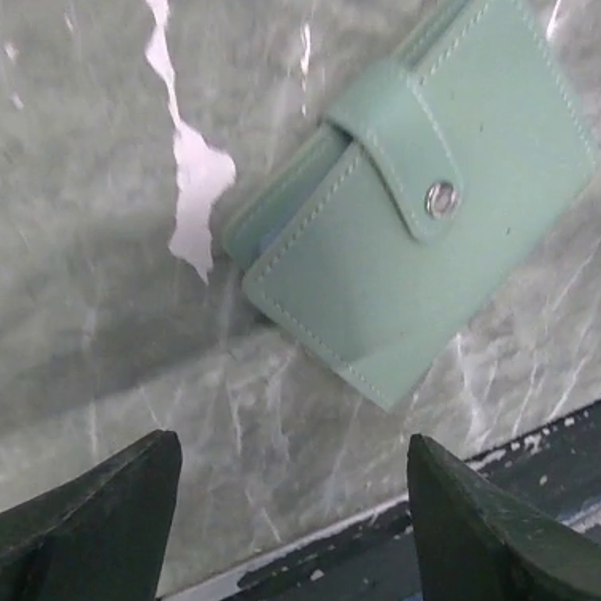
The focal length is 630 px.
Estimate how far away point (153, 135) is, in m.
0.15
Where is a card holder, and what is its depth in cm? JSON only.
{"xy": [450, 156], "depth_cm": 16.3}
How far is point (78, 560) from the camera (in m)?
0.10
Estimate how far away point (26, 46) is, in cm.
12.7
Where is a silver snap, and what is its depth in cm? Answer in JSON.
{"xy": [442, 196], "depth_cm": 16.6}
